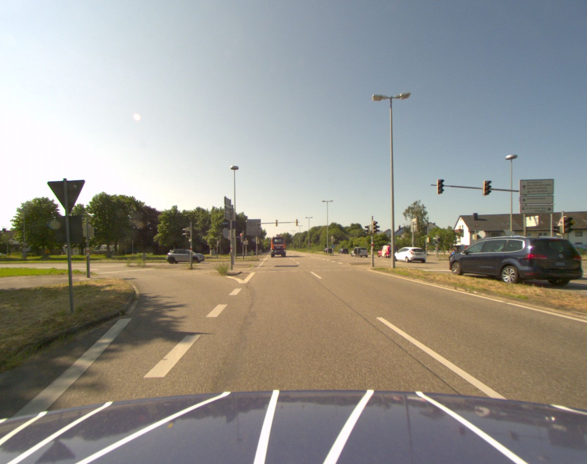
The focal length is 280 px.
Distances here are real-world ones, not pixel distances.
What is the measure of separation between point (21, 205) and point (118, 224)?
14.6 meters

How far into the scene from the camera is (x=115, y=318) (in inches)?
239

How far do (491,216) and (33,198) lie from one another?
352 feet

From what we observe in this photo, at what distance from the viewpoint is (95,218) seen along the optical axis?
46714mm

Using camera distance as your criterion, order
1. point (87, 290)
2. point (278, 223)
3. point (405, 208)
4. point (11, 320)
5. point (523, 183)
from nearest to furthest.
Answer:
point (11, 320)
point (87, 290)
point (523, 183)
point (278, 223)
point (405, 208)

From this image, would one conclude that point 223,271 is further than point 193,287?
Yes

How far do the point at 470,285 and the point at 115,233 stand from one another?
5334 cm

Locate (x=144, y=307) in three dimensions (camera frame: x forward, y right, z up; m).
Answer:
(7.91, -4.49, -2.24)

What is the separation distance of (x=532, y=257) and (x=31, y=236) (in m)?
62.2

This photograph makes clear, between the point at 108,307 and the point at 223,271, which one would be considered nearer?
the point at 108,307

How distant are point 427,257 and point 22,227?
59146mm

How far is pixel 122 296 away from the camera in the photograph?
9.04 metres

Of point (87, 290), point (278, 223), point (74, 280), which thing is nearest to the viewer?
point (87, 290)

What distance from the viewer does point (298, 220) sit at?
4922 centimetres

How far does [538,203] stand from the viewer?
2337 cm

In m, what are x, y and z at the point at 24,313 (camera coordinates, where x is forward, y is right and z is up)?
(6.59, -6.95, -2.09)

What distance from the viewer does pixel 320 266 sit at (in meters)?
22.3

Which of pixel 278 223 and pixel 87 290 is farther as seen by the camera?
pixel 278 223

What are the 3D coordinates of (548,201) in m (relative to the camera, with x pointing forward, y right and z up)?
(23.39, 19.77, 2.25)

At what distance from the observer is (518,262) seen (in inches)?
390

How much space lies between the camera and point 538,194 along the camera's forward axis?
2341 cm

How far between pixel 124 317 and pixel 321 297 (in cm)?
569

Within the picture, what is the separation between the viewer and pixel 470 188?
925 inches
